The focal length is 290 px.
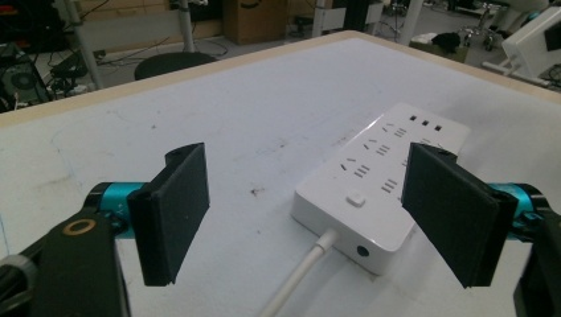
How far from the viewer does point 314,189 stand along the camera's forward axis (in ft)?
0.741

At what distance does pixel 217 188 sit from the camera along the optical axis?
261mm

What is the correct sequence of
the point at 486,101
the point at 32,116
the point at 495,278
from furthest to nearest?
the point at 486,101 > the point at 32,116 > the point at 495,278

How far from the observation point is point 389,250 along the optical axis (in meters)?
0.188

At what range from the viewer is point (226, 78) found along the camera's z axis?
1.452ft

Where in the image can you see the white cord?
[298, 280]

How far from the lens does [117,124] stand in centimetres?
32.8

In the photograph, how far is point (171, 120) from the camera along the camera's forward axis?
0.342m

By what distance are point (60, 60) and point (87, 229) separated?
2526 millimetres

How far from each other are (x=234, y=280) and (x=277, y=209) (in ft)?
0.232

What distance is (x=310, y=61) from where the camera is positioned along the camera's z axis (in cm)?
52.1

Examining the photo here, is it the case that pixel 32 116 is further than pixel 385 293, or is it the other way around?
pixel 32 116

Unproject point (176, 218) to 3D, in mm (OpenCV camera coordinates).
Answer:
(-28, 16, 78)

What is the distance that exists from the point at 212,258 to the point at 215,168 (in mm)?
99

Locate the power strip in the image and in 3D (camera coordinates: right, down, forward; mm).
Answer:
(380,178), at (84, 17, 241)

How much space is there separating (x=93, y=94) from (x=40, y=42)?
2317 mm

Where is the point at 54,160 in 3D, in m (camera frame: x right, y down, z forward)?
(-0.219, 0.002, 0.276)

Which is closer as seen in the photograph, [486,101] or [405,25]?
[486,101]

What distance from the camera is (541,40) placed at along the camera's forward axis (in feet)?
0.915
